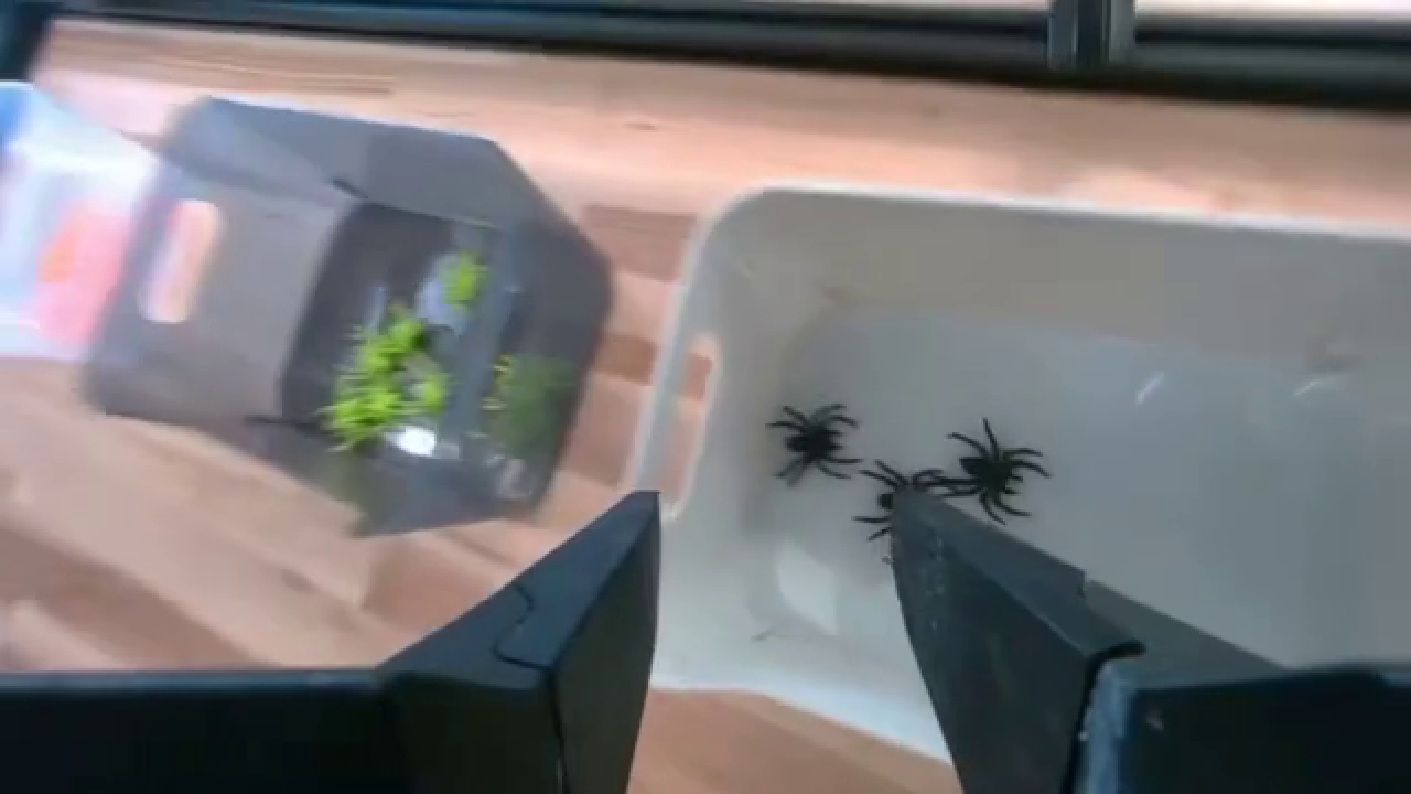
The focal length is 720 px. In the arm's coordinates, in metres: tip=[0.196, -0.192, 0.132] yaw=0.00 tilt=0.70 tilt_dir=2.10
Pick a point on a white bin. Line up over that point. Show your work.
White bin: at (1173, 349)
Going straight down, the gripper lands at: (923, 544)
Gap right in the image: about 0.080 m
Gap up in the image: about 0.059 m
Image right, in the arm's axes = (cos(yaw), sin(yaw)) = (cos(0.00), sin(0.00)) = (1.000, 0.000)
Image up, in the arm's axes = (-sin(yaw), cos(yaw)) = (0.000, 1.000)
Move = gap right * image right + gap up * image up = 0.080 * (1.000, 0.000) + 0.059 * (0.000, 1.000) = (0.080, 0.059) m
Goal = tip + move = (0.196, -0.192) + (0.080, 0.059) = (0.276, -0.133) m
Distance to move = sqrt(0.080^2 + 0.059^2) = 0.099 m
Lined up already (within 0.02 m)? 0.099 >= 0.02, so no
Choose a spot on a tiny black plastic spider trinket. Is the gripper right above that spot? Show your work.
Tiny black plastic spider trinket: at (894, 475)
Going straight down, the gripper lands at: (923, 544)
Gap right in the image: about -0.008 m
Gap up in the image: about 0.024 m
Image right, in the arm's axes = (cos(yaw), sin(yaw)) = (cos(0.00), sin(0.00)) = (1.000, 0.000)
Image up, in the arm's axes = (-sin(yaw), cos(yaw)) = (0.000, 1.000)
Move = gap right * image right + gap up * image up = -0.008 * (1.000, 0.000) + 0.024 * (0.000, 1.000) = (-0.008, 0.024) m
Goal = tip + move = (0.196, -0.192) + (-0.008, 0.024) = (0.188, -0.168) m
Distance to move = sqrt((-0.008)^2 + 0.024^2) = 0.025 m
Lined up (within 0.02 m)? 0.025 >= 0.02, so no
